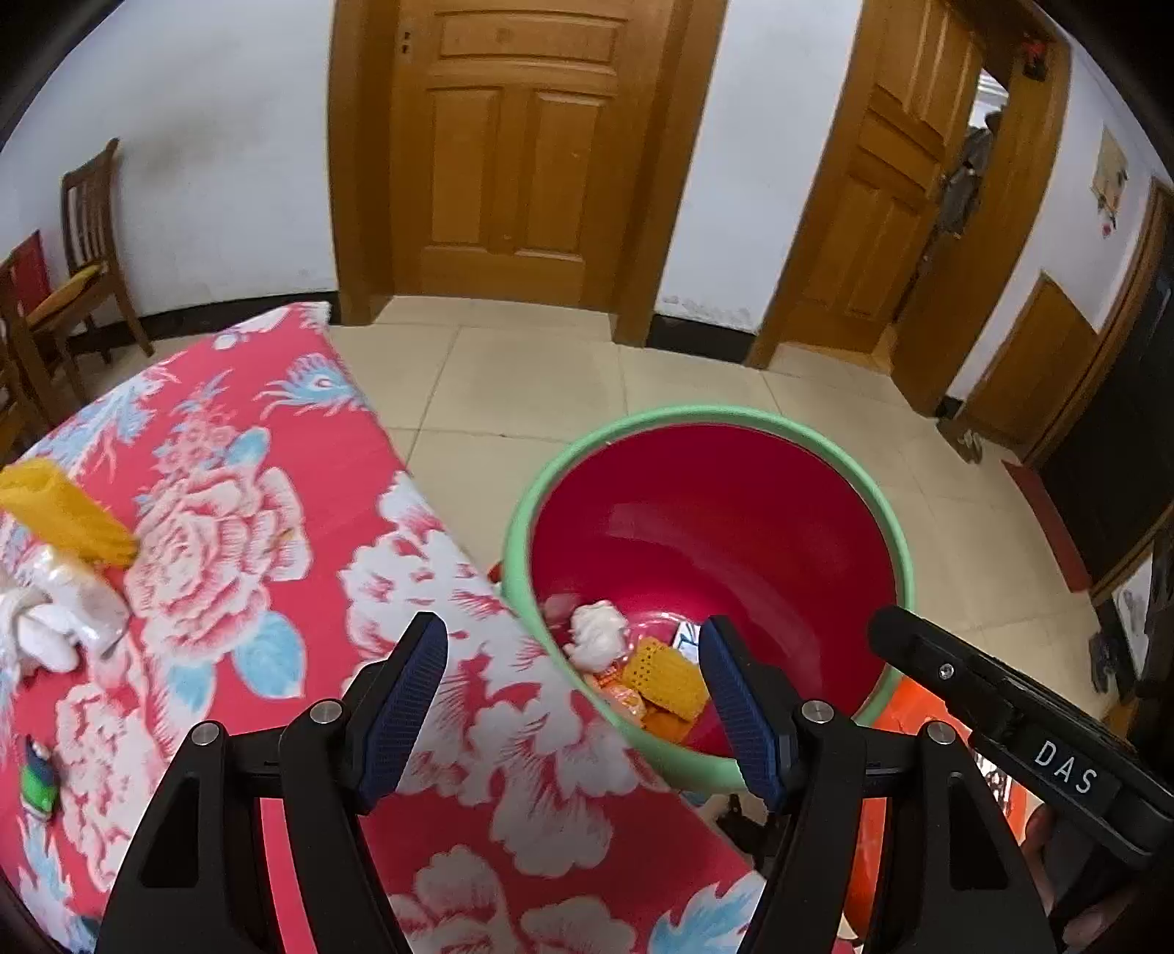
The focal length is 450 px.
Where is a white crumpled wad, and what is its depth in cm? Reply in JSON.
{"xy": [599, 635], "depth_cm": 39.2}
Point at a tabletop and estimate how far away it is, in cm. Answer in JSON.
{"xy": [243, 470], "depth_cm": 19.7}
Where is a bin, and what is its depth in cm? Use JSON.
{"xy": [734, 418], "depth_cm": 30.6}
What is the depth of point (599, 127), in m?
0.99
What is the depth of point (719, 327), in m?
1.31
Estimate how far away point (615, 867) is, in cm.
11.6
